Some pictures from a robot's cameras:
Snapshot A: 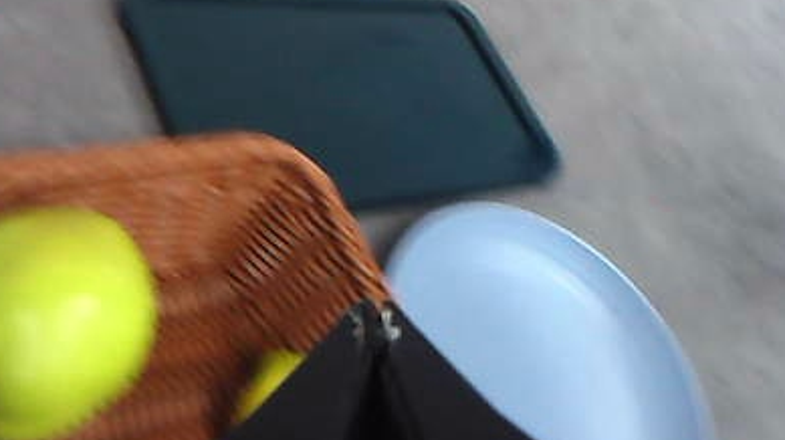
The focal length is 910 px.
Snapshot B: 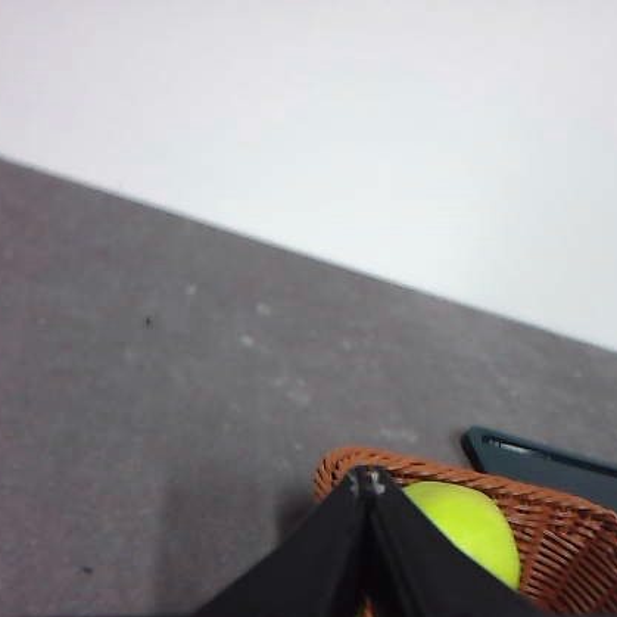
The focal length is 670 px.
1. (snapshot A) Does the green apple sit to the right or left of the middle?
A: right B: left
B
